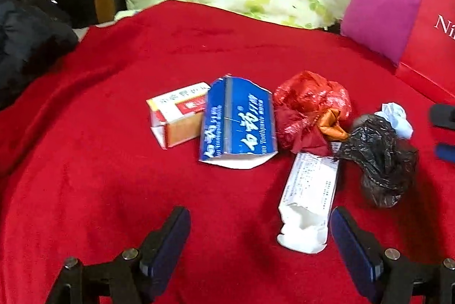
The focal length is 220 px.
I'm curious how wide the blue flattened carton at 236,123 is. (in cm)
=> 7.6 cm.
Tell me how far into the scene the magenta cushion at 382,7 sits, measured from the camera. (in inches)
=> 17.8 in.
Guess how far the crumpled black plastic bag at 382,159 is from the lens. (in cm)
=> 17.7 cm.
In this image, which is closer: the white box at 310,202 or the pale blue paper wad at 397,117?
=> The white box.
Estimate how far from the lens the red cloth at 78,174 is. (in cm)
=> 20.4 cm.
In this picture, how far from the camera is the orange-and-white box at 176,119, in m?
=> 0.225 m.
